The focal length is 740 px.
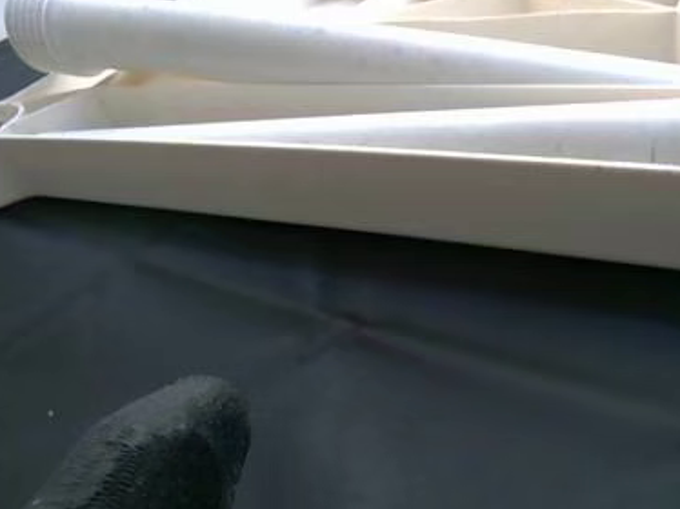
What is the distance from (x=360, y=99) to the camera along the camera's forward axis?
0.986ft

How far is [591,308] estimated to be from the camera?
0.712 ft

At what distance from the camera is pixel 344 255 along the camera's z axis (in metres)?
0.27

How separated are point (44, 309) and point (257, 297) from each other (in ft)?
0.28

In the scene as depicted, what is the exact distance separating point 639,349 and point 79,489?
16.8 cm

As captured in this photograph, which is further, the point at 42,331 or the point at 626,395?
the point at 42,331

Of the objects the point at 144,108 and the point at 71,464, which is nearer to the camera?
the point at 71,464

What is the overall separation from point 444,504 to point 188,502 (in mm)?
112

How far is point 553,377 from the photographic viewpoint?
20.0 cm

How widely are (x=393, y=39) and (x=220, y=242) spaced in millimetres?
106

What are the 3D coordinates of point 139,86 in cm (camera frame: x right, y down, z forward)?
(-9.3, -7.9, 37.1)

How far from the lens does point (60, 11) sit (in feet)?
1.22

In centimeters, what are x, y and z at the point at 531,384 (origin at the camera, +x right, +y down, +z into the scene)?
(5.4, 3.6, 20.0)

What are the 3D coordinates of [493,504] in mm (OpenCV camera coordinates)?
(37, 60, 173)

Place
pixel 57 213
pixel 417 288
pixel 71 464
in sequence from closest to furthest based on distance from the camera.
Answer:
pixel 71 464, pixel 417 288, pixel 57 213

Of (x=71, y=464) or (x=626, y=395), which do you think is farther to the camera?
(x=626, y=395)

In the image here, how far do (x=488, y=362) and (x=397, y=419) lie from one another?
3.2 cm

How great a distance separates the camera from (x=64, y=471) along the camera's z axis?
74 mm

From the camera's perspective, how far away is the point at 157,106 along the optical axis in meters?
0.37

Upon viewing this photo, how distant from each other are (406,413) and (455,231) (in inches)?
2.81

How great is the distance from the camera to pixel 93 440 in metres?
0.08

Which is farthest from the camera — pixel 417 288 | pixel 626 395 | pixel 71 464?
pixel 417 288

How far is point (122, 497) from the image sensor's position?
0.07 m
